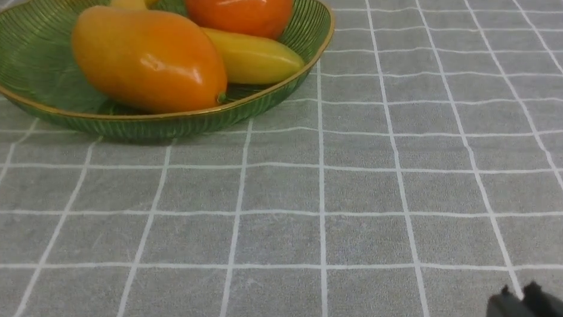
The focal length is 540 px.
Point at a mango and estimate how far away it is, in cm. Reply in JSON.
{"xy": [148, 59], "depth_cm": 33.1}
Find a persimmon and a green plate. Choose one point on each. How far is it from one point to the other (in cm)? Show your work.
Persimmon: at (240, 6), depth ≈ 39.9 cm
Green plate: at (34, 67), depth ≈ 40.1 cm
Gap across the image ≈ 15.8 cm
Depth gap = 40.1 − 39.9 = 0.2 cm
Total distance = √(gap across the image² + depth gap²) = √(15.8² + 0.2²) = 15.8 cm
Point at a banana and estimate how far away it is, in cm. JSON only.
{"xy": [252, 56], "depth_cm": 38.0}
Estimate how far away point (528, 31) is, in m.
0.474
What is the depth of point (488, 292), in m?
0.267
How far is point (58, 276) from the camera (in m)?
0.273
